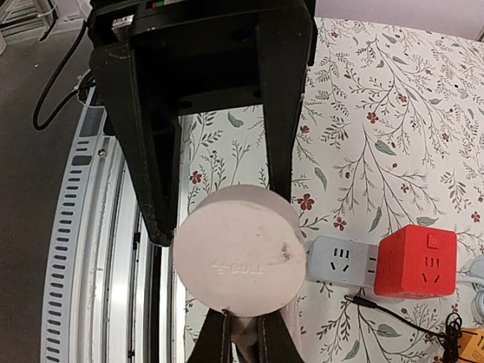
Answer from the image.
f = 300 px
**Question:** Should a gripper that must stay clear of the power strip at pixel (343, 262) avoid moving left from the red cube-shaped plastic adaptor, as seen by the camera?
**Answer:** Yes

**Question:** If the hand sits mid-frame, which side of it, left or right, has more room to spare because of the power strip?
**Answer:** Left

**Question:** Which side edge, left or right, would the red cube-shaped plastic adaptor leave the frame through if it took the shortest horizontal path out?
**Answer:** Right

